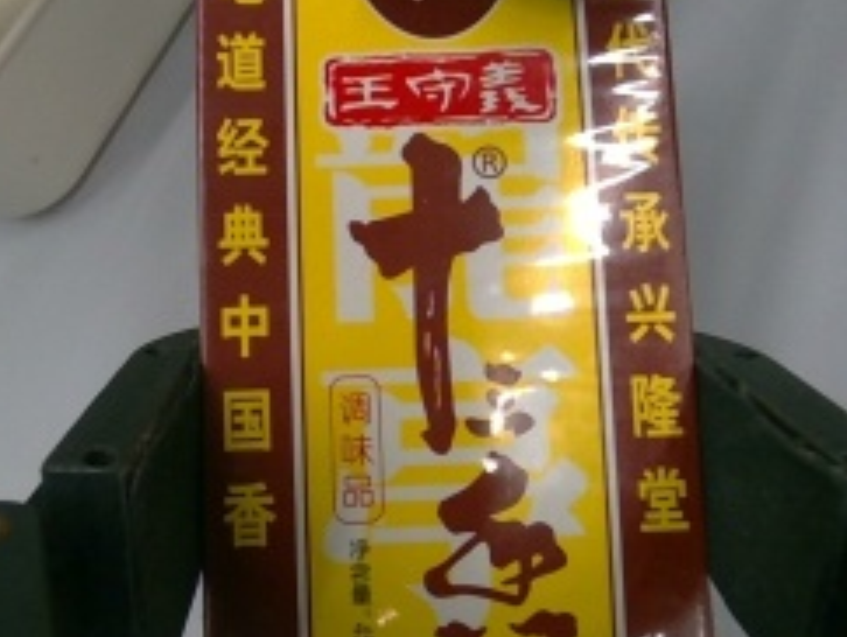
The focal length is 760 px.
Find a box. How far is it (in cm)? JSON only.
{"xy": [456, 523], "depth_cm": 8.0}
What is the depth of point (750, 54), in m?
0.18
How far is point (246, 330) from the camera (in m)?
0.08
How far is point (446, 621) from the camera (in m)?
0.08
